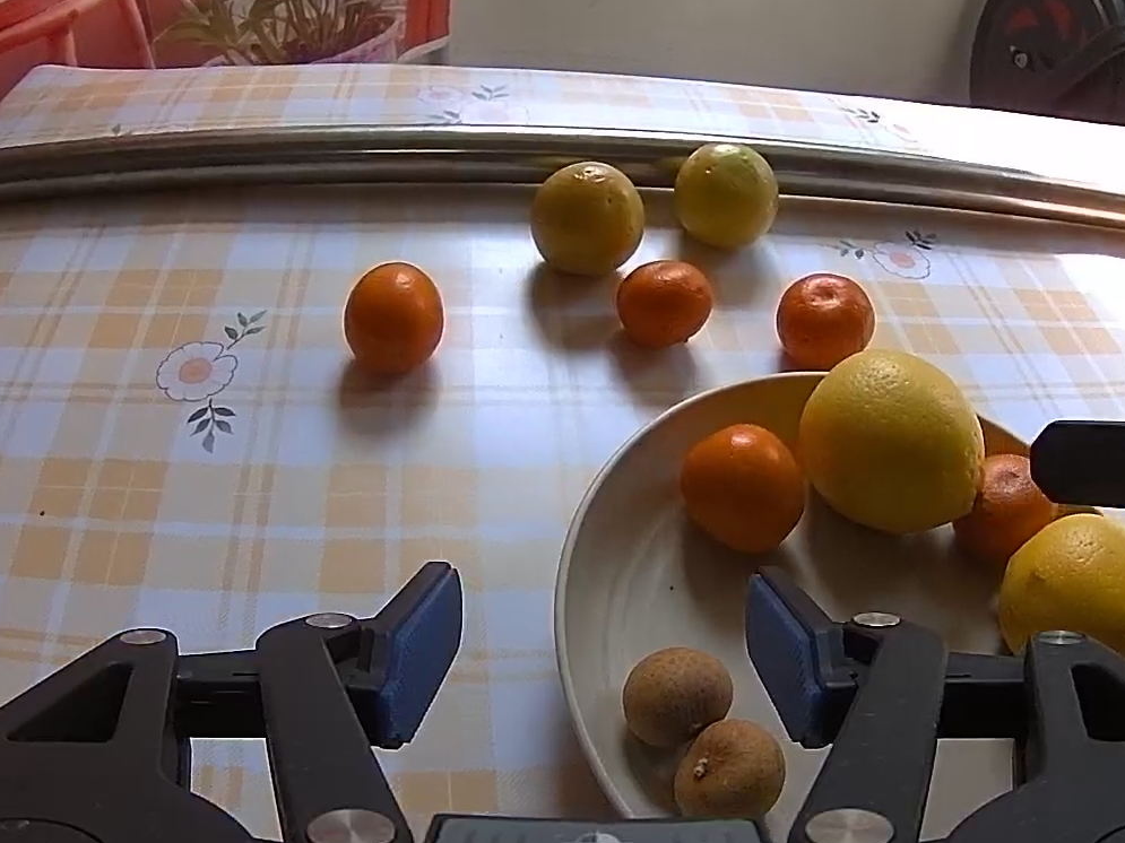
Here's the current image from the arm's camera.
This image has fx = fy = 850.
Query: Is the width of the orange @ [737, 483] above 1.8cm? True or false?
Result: true
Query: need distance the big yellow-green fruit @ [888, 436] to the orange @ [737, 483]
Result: about 4.7cm
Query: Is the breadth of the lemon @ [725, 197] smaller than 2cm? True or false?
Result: false
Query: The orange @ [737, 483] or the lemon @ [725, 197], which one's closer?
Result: the orange
